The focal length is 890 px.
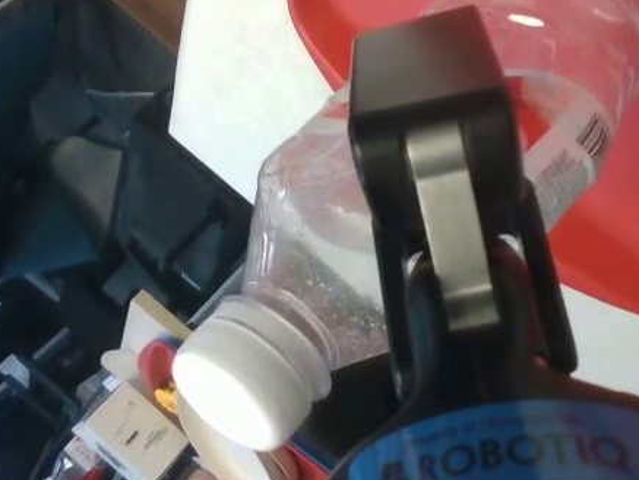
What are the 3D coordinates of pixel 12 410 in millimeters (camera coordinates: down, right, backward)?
(831, -1493, -4377)

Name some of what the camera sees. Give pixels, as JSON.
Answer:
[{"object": "bottle", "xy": [562, 34]}, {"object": "white cap", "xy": [242, 394]}]

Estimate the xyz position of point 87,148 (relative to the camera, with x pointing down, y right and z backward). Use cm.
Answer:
(-21.6, -55.1, -214.3)

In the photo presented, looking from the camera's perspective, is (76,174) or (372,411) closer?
(372,411)

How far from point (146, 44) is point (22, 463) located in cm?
274.9

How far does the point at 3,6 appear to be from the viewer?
6.872ft

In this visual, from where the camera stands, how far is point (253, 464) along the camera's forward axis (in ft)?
4.268

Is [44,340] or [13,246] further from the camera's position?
[44,340]

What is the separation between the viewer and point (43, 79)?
78.13 inches

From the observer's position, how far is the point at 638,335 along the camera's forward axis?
483 mm

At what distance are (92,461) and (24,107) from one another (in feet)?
2.711

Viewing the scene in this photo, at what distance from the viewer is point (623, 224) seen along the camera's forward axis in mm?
426

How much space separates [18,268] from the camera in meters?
1.974

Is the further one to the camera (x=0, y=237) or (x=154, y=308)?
(x=0, y=237)

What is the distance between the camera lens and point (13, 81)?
1918 mm

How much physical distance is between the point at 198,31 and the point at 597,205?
0.267 metres

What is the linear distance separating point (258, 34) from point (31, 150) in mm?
1651

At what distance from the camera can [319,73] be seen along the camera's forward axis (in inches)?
19.78
